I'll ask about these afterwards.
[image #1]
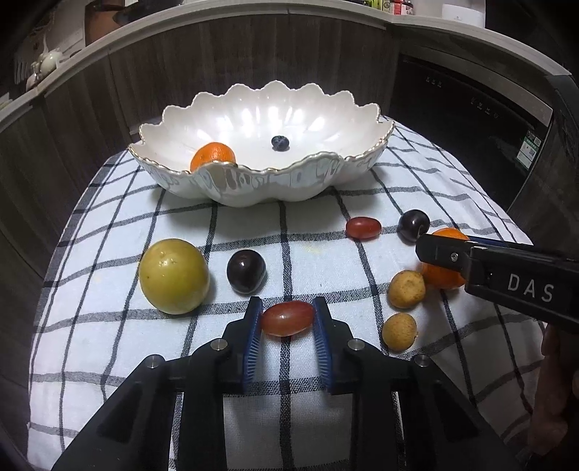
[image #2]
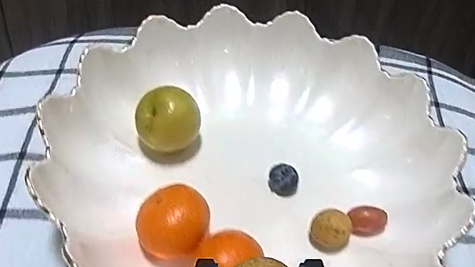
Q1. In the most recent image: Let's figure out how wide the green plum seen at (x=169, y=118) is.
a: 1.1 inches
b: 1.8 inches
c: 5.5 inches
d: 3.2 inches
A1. b: 1.8 inches

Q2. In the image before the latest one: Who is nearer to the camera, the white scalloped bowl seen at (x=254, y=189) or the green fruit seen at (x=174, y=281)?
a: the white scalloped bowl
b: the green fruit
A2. b: the green fruit

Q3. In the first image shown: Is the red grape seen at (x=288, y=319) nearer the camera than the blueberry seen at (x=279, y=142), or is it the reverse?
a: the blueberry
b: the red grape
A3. b: the red grape

